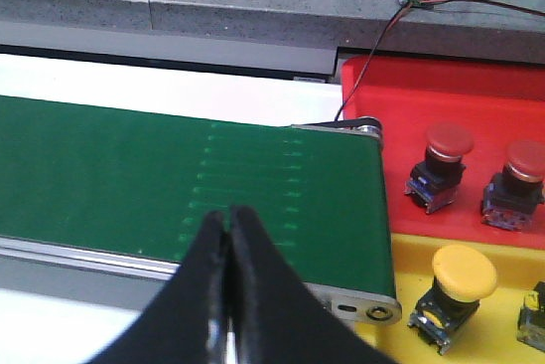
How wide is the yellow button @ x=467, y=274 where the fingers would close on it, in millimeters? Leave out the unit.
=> 37
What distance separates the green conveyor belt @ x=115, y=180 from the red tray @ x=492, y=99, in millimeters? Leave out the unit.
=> 436
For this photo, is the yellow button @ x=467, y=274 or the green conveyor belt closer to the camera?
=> yellow button
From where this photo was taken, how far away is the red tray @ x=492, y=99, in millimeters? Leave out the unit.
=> 561
